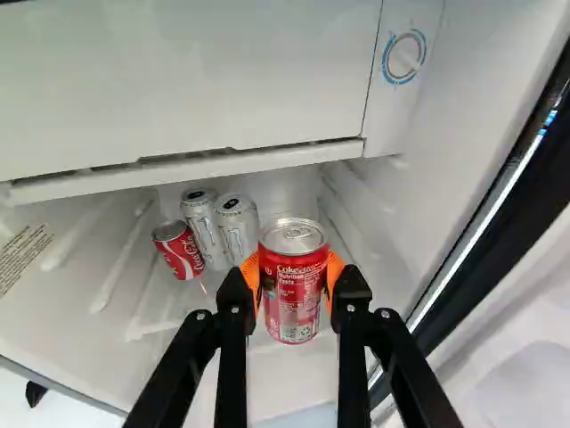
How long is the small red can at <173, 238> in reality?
10.9 cm
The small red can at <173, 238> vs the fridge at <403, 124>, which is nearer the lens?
the fridge
